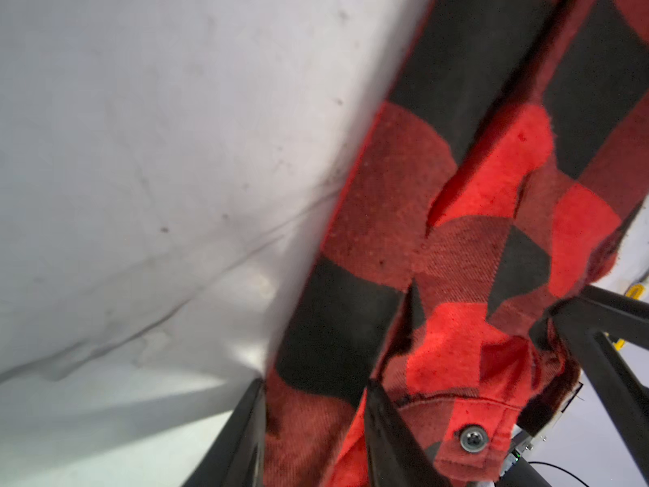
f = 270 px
### Looking from the camera, how much further away is the point at (511, 412) than the point at (295, 207)? Reply in plain English.
The distance from the camera to the point at (511, 412) exceeds that to the point at (295, 207) by 5.6 centimetres.

### Hey, which is nearer the camera, the point at (238, 247) or the point at (462, 315)? Reply in plain English.
Comparing the point at (238, 247) with the point at (462, 315), the nearer to the camera is the point at (238, 247).

### depth from camera for the point at (633, 398)
Reply in plain English.
From the lens, the point at (633, 398) is about 12.1 centimetres away.

### does the point at (175, 303) sit closer to the lens than the point at (483, 460) does
Reply YES or NO.
YES.

### How far off is the point at (633, 398) from the point at (511, 412)? Reply in plain English.
The direct distance between the point at (511, 412) and the point at (633, 398) works out to 4.8 centimetres.

### distance the point at (175, 303) and the point at (462, 315)
Reply in plain English.
A straight line from the point at (175, 303) to the point at (462, 315) would be 10.3 centimetres long.

